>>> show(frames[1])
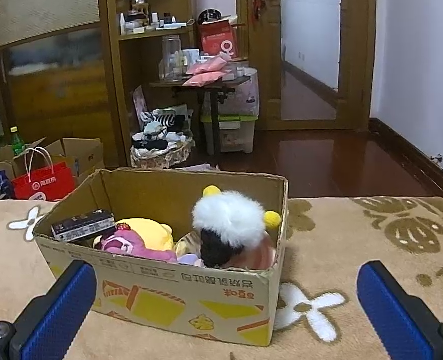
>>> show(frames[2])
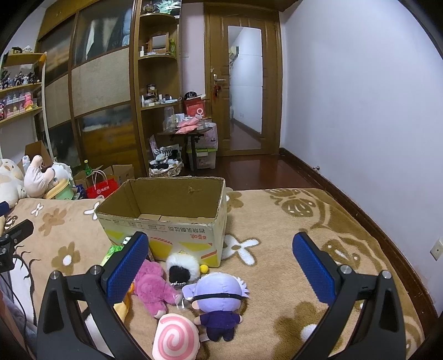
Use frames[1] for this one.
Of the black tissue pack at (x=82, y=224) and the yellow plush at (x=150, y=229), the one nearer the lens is the black tissue pack.
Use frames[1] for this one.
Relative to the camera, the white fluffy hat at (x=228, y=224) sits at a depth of 23.5 centimetres.
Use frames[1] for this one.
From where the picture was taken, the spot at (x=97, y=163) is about 127.1 centimetres away.
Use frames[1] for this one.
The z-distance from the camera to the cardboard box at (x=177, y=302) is 25.8 centimetres.
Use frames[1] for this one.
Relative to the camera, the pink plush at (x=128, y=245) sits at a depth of 29.8 centimetres.
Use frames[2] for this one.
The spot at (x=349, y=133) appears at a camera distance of 96.1 centimetres.
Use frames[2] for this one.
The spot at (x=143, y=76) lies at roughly 112.0 centimetres from the camera.
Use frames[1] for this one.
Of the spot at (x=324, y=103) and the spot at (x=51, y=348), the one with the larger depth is the spot at (x=324, y=103).
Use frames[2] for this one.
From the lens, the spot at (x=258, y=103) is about 186.3 centimetres away.
